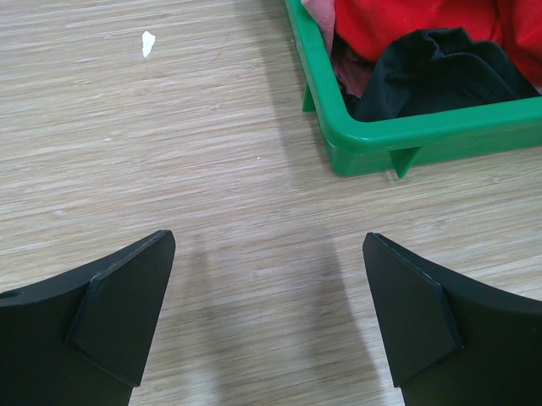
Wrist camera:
Quick one: depth of the green plastic bin seen at (406, 135)? -> around 0.153 m
Checking: how far is the surface at (159, 123) from my camera right now? -> around 0.232 m
distance from camera to the surface at (24, 277)? -> around 0.185 m
Which one is closer to the lens, the surface at (386, 135) or the surface at (19, 255), in this image? -> the surface at (386, 135)
